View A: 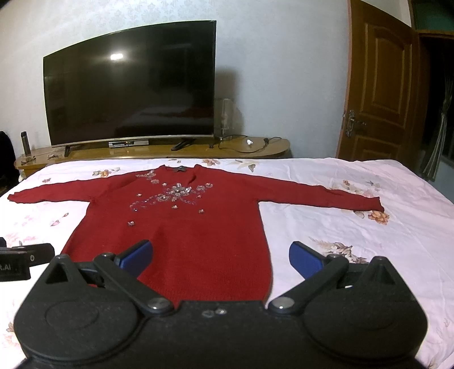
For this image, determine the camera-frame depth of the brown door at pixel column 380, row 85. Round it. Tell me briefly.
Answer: Roughly 1.11 meters from the viewpoint.
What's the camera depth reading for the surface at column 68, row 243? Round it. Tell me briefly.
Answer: About 0.34 meters from the camera.
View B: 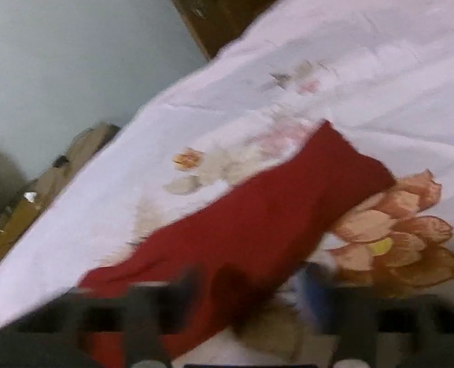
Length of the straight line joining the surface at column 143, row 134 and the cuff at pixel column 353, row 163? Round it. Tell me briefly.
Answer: That's roughly 0.35 meters.
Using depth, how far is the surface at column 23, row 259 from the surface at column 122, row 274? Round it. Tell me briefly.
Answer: 0.26 meters or so.
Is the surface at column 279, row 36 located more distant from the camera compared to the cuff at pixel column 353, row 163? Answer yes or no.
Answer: yes
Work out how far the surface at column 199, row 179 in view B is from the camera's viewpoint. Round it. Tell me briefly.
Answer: Depth: 0.29 meters.
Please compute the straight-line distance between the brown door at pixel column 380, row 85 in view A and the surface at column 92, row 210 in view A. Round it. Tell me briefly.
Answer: Around 1.86 meters, point to point.
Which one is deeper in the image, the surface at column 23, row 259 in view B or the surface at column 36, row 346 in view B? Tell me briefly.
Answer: the surface at column 23, row 259 in view B
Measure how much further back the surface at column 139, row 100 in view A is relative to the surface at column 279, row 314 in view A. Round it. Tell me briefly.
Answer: Approximately 1.02 meters.
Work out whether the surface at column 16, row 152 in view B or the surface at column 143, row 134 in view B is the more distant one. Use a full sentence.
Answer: The surface at column 16, row 152 in view B sits farther back.
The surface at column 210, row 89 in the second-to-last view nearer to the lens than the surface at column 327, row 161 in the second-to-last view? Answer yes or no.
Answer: no
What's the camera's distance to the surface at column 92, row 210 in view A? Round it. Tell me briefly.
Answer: Close to 0.46 meters.
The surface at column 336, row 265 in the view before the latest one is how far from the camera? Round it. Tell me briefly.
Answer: 0.08 meters, roughly.
